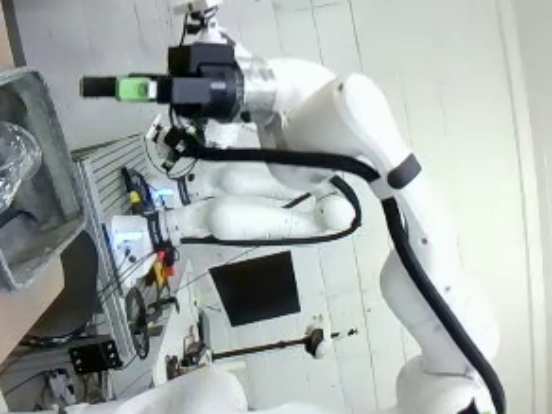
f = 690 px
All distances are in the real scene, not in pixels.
From the spot at pixel (456, 2) to the spot at pixel (214, 67) it is 9.4 feet.
From the spot at pixel (428, 106) to the spot at pixel (265, 33) it is 2.9 feet.
From the spot at pixel (116, 155) to the spot at pixel (157, 186) it is 0.6 feet.
The camera is separated from the spot at pixel (116, 155) by 7.4 feet.
The distance from the camera to the spot at pixel (456, 2) is 10.8 feet.
In camera coordinates, the spot at pixel (214, 67) has a depth of 2.5 feet.
Weighing the spot at pixel (265, 33) against the spot at pixel (146, 297) for camera distance, the nearer is the spot at pixel (146, 297).
From the viewpoint of this photo, the spot at pixel (157, 186) is 7.7 feet away.
